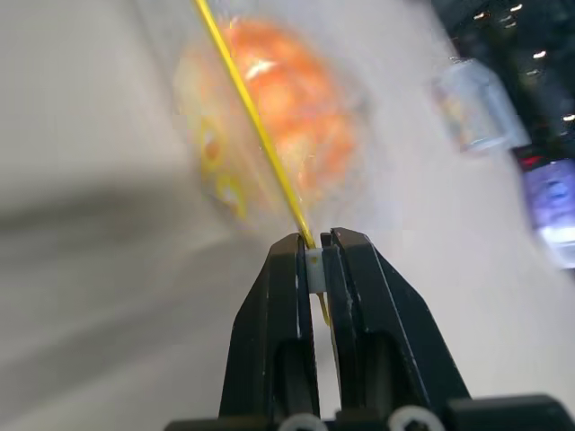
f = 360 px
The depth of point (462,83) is 16.3 inches.
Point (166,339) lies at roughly 4.3 inches from the camera.
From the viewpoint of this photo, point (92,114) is 4.8 inches away.
